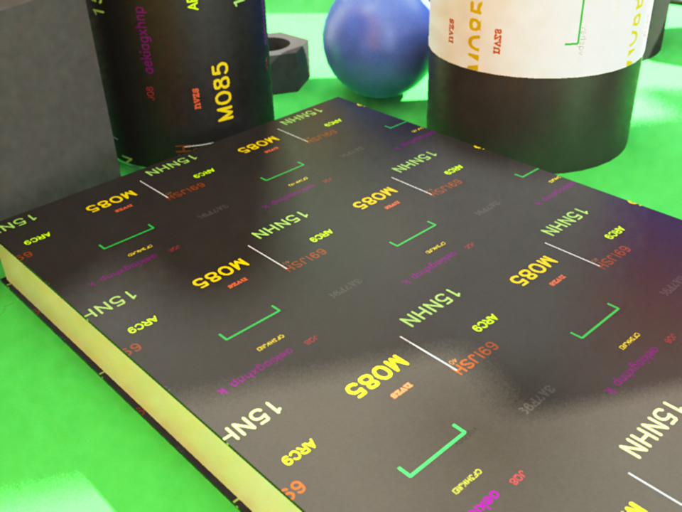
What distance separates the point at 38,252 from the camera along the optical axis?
0.233 meters

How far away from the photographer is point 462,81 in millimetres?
307

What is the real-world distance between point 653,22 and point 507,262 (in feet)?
0.853

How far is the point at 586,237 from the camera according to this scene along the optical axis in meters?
0.230

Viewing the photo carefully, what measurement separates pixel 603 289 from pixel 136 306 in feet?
0.410

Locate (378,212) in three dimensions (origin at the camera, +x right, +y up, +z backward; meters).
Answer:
(0.012, 0.014, -0.247)

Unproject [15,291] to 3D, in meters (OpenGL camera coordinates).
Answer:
(-0.105, -0.012, -0.251)

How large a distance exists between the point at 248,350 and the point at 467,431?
57 mm

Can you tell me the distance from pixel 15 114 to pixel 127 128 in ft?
0.177

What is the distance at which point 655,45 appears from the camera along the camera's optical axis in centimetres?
42.5

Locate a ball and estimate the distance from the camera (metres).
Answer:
(378,45), 0.351 metres

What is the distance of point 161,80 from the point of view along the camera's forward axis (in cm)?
29.5

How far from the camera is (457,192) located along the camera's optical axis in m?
0.257

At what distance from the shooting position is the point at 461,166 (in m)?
0.273

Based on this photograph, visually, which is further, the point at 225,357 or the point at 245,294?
the point at 245,294

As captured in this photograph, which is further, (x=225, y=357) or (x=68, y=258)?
(x=68, y=258)

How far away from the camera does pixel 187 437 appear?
0.187 m
